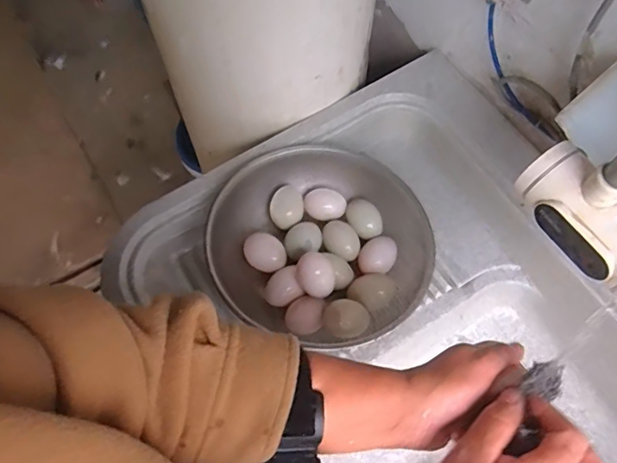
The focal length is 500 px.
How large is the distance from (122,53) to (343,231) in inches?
52.31

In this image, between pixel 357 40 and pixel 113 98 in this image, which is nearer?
pixel 357 40

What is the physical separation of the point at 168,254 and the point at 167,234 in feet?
0.09

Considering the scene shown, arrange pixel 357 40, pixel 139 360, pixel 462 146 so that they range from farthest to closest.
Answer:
pixel 462 146, pixel 357 40, pixel 139 360

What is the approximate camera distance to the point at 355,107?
0.71m

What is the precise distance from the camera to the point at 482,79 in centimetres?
68.5

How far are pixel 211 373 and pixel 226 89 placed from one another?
1.379 feet

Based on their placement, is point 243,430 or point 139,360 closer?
point 139,360

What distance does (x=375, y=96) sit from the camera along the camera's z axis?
71.1 centimetres

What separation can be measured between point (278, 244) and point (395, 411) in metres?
0.33

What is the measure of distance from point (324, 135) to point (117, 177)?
1.03 meters

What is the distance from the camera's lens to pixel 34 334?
0.26 meters

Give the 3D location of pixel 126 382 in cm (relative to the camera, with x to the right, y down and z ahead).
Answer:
(-10.1, 8.4, 28.0)

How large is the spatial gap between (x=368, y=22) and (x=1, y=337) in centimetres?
55.9

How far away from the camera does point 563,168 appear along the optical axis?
0.43 m

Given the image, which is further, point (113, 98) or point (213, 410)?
point (113, 98)

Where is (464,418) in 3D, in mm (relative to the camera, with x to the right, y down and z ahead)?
(115, 137, 360)

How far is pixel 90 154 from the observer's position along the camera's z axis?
1.62 metres

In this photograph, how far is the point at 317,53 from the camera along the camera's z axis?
60.8 cm

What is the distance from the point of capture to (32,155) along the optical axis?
1.55m

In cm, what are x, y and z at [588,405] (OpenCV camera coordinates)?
(39.6, 24.6, 68.6)

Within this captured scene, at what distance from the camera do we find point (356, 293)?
621 millimetres

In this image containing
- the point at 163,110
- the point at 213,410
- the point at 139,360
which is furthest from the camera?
the point at 163,110
